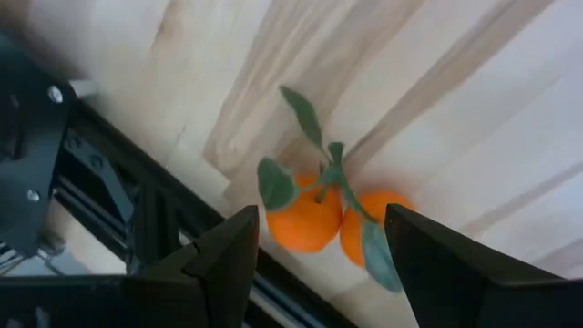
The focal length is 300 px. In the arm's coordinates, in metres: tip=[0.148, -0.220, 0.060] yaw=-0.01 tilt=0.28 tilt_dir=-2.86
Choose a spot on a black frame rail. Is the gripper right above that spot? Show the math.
Black frame rail: at (118, 196)
Spot straight below the gripper: (345, 148)
Error right in the image: about -0.147 m
Error up in the image: about -0.035 m
Image right, in the arm's axes = (cos(yaw), sin(yaw)) = (cos(-0.01), sin(-0.01)) = (1.000, -0.010)
Image up, in the arm's axes = (-sin(yaw), cos(yaw)) = (0.010, 1.000)
Move = error right * image right + error up * image up = -0.147 * (1.000, -0.010) + (-0.035) * (0.010, 1.000) = (-0.147, -0.034) m
New position = tip + move = (0.148, -0.220) + (-0.147, -0.034) = (0.001, -0.254) m
Distance to move = sqrt((-0.147)^2 + (-0.034)^2) = 0.151 m
Lined up (within 0.02 m)? 0.151 >= 0.02, so no
